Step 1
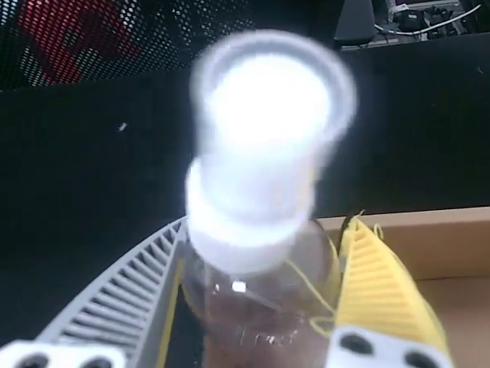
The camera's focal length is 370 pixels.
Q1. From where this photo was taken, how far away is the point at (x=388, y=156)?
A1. ~226 mm.

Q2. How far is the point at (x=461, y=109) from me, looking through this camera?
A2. ~239 mm.

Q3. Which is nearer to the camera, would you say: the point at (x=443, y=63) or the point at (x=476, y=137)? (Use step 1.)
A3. The point at (x=476, y=137).

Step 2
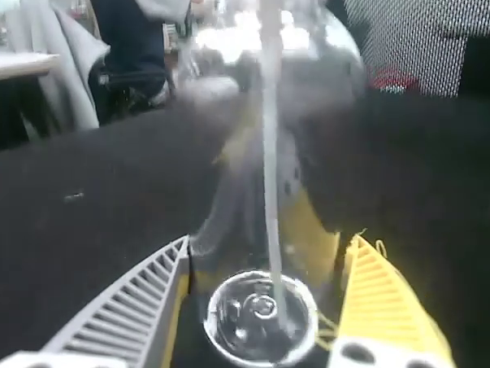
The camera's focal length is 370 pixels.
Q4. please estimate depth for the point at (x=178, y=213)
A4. ~215 mm.

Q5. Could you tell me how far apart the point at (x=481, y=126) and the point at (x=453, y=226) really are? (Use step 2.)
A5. ~170 mm.

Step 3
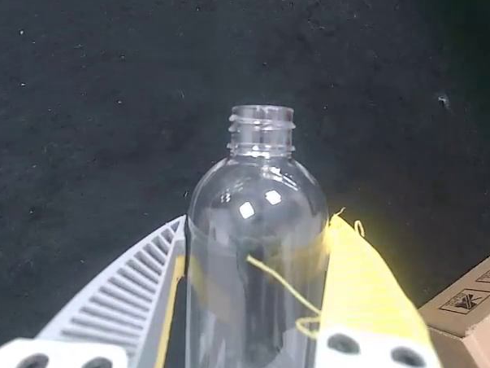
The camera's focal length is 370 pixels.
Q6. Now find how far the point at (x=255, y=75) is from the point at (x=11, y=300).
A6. ~205 mm.

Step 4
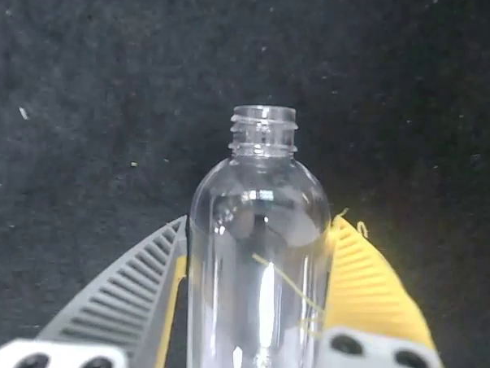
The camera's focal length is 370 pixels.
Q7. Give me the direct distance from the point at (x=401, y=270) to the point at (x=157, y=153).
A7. ~108 mm.

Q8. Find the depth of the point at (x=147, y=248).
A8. ~108 mm.

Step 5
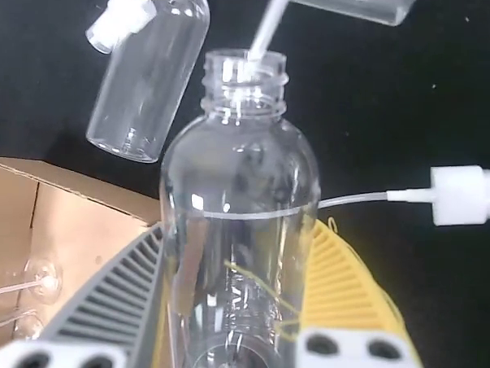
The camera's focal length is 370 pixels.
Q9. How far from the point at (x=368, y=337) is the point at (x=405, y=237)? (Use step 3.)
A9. ~184 mm.

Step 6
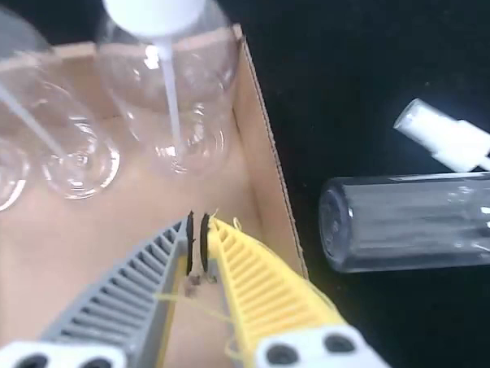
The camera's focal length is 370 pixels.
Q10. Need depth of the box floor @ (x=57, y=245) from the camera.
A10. ~179 mm.

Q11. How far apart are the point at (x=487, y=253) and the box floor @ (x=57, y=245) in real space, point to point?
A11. ~197 mm.

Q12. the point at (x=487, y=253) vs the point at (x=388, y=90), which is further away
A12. The point at (x=388, y=90).

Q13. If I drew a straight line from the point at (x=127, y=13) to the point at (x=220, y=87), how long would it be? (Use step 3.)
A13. ~84 mm.

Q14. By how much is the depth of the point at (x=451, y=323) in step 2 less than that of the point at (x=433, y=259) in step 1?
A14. 35 mm.

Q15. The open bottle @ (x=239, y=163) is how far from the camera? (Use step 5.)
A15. ~116 mm.

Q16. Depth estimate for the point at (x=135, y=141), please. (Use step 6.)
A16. ~196 mm.

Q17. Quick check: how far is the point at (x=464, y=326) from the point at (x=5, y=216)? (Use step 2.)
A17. ~244 mm.

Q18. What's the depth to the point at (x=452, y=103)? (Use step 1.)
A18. ~244 mm.

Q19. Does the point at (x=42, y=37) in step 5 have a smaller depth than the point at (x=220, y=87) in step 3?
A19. No.

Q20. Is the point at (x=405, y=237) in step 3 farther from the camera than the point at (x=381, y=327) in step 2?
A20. Yes.

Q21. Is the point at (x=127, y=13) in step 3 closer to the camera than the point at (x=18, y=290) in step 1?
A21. No.

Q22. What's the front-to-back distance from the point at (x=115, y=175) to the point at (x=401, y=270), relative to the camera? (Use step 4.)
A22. ~31 mm.

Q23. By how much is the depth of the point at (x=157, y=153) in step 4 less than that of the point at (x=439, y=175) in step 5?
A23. 44 mm.

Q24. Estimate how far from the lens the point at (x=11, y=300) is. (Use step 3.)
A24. ~211 mm.

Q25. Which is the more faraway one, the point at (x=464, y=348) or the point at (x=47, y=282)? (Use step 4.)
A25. The point at (x=464, y=348).

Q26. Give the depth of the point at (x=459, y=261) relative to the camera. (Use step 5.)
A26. ~167 mm.

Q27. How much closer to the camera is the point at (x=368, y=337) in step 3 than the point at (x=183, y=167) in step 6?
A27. 115 mm.

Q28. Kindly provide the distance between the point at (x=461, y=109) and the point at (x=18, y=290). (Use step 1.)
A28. ~289 mm.

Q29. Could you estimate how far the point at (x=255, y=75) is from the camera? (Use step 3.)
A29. ~256 mm.

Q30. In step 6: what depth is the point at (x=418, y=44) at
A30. ~223 mm.

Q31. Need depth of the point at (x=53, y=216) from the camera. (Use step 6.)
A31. ~182 mm.

